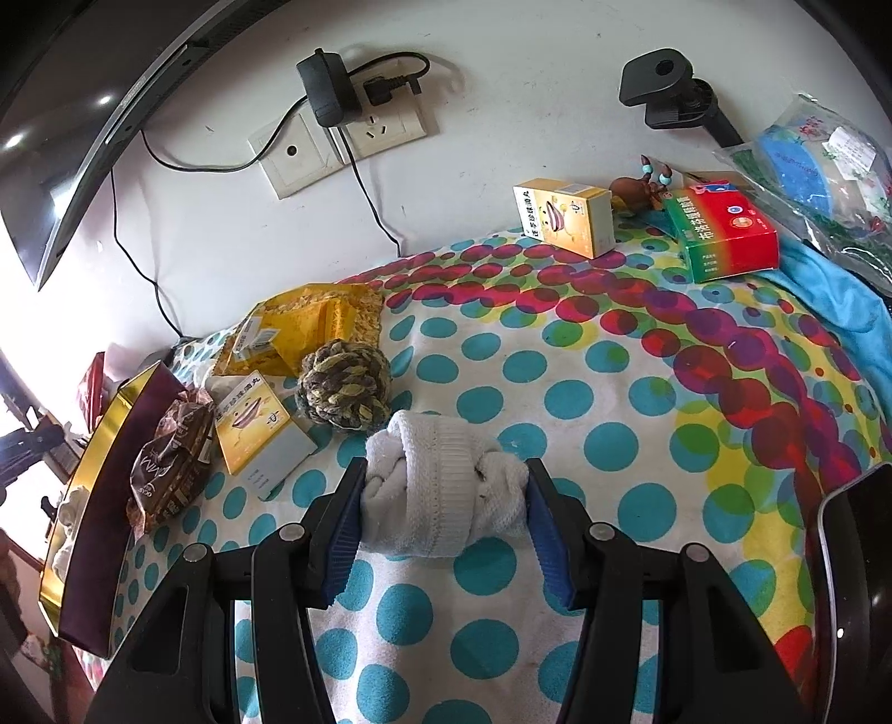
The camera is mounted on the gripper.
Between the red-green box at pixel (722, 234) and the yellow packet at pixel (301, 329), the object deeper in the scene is the yellow packet.
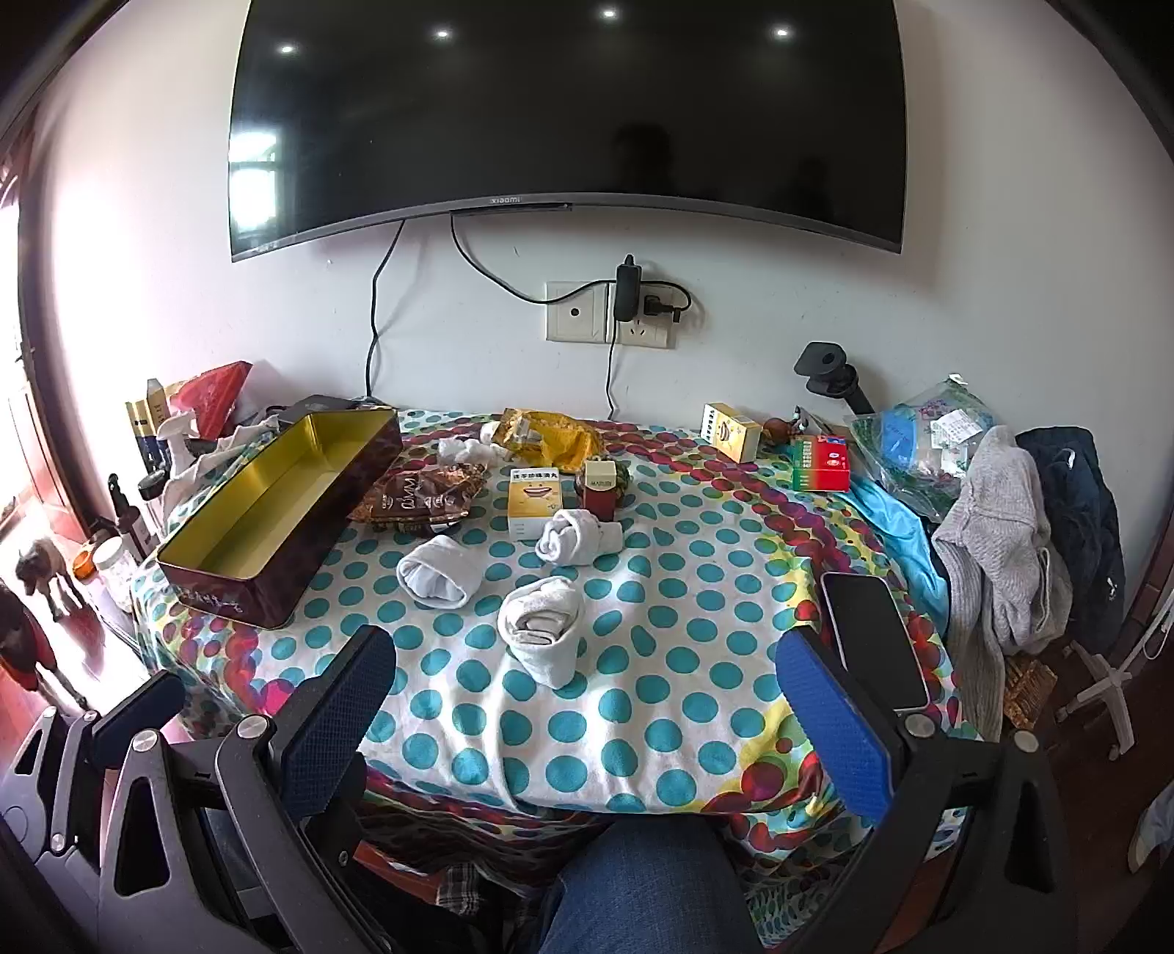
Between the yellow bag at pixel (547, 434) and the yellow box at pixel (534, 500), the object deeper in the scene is the yellow bag.
